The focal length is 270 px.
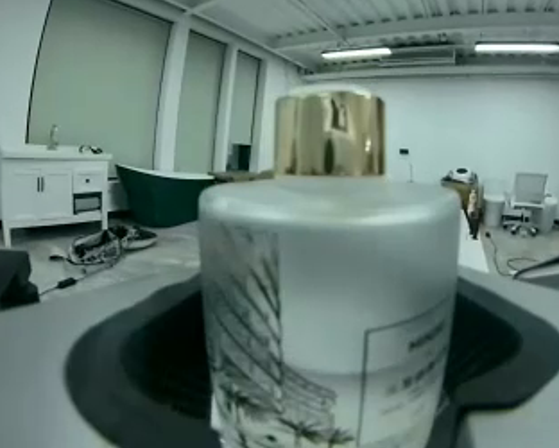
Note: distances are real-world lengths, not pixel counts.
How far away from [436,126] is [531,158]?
157.2cm

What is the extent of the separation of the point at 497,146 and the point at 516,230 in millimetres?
1346

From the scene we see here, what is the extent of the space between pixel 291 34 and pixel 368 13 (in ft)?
4.451

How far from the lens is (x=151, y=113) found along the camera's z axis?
9.532 feet

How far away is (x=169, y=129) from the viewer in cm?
303.1

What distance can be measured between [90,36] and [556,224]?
6.367m

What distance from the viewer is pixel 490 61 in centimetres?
278.4

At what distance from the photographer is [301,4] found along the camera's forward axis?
2203 millimetres

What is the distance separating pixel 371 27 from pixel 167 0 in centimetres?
254.0

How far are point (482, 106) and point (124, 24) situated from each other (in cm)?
497.7

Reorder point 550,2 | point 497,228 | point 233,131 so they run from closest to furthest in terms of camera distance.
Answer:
point 550,2, point 497,228, point 233,131

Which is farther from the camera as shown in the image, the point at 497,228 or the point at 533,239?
the point at 497,228

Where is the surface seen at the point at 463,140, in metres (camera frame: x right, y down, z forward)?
(2.821, -1.138, 3.421)

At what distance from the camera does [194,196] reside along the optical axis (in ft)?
9.867

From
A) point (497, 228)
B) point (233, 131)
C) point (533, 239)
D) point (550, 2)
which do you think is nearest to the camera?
point (550, 2)

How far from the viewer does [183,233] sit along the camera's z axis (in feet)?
8.918

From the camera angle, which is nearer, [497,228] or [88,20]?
[88,20]

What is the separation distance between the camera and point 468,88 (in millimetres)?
3139

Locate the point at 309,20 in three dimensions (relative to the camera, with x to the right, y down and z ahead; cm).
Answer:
(32.4, -261.4, 281.5)

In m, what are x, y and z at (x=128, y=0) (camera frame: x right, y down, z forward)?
(-1.764, -2.223, 2.095)

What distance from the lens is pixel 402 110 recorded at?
3845 millimetres

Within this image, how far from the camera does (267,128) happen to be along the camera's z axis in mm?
4218

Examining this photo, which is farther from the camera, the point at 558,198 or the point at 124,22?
the point at 558,198
